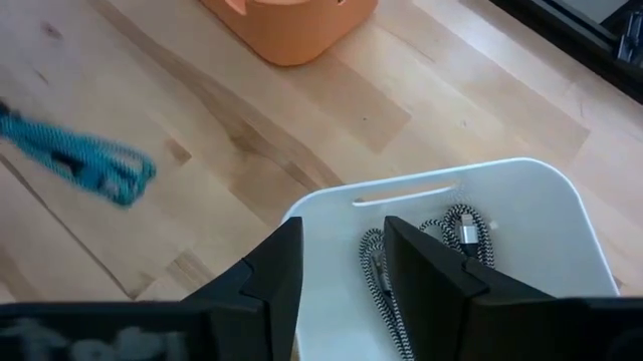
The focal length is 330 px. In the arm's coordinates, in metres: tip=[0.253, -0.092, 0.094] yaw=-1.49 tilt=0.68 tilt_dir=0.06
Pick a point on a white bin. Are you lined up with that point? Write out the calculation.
White bin: pixel (523, 196)
Spot straight below the gripper: (335, 258)
Error right in the picture ≈ 0.094 m
Error up in the picture ≈ 0.026 m
Picture right, in the arm's axes = (cos(yaw), sin(yaw)) = (cos(-1.49), sin(-1.49)) = (0.081, -0.997)
Picture up, in the arm's axes = (-sin(yaw), cos(yaw)) = (0.997, 0.081)
Move = error right × picture right + error up × picture up = 0.094 × (0.081, -0.997) + 0.026 × (0.997, 0.081) = (0.034, -0.092) m
New position = tip + move = (0.253, -0.092) + (0.034, -0.092) = (0.287, -0.184) m
Distance to move = √(0.034² + (-0.092)²) = 0.098 m
Lined up (within 0.02 m)? 0.098 ≥ 0.02, so no
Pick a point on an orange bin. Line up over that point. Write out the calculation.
Orange bin: pixel (288, 29)
Spot straight below the gripper: (335, 258)
Error right in the picture ≈ -0.029 m
Error up in the picture ≈ 0.131 m
Picture right, in the arm's axes = (cos(yaw), sin(yaw)) = (cos(-1.49), sin(-1.49)) = (0.081, -0.997)
Picture up, in the arm's axes = (-sin(yaw), cos(yaw)) = (0.997, 0.081)
Move = error right × picture right + error up × picture up = -0.029 × (0.081, -0.997) + 0.131 × (0.997, 0.081) = (0.128, 0.040) m
New position = tip + move = (0.253, -0.092) + (0.128, 0.040) = (0.381, -0.052) m
Distance to move = √(0.128² + 0.040²) = 0.134 m
Lined up already (within 0.02 m)? 0.134 ≥ 0.02, so no
